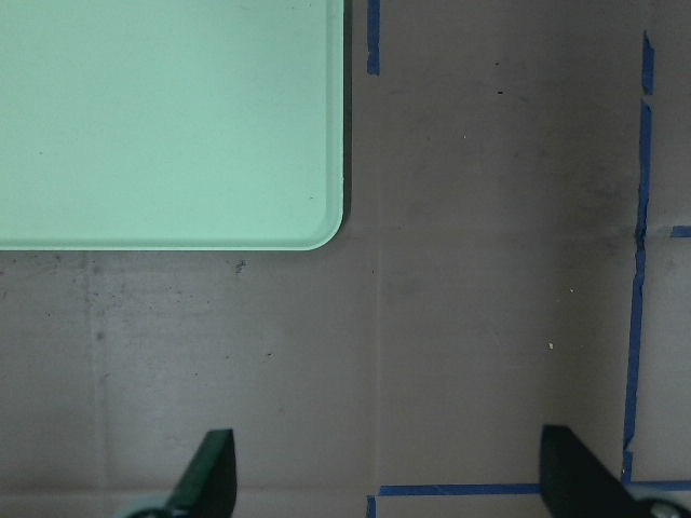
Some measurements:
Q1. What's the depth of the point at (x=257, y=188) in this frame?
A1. Approx. 429 mm

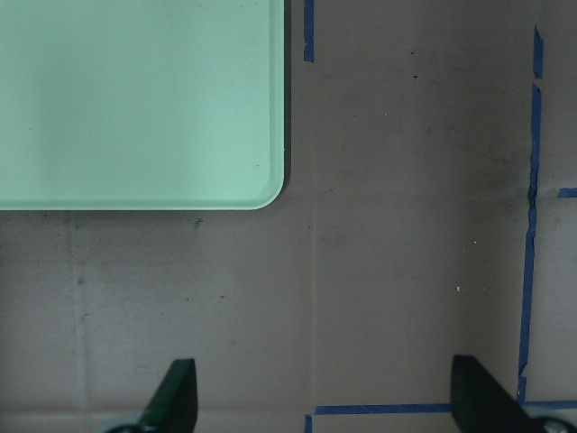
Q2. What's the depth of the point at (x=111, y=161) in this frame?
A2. Approx. 424 mm

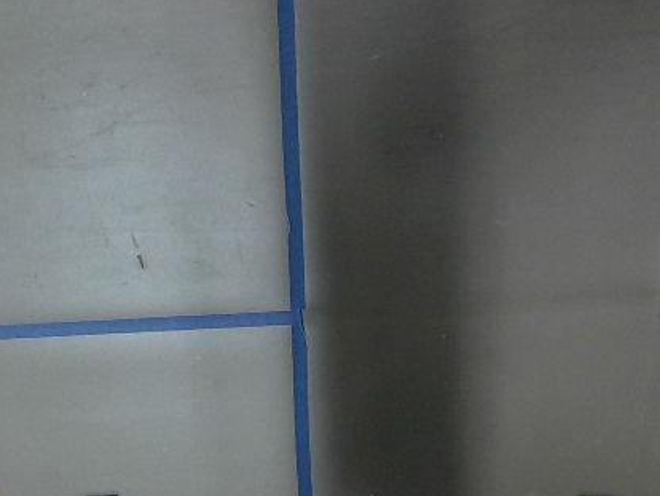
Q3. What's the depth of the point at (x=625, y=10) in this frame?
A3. Approx. 455 mm

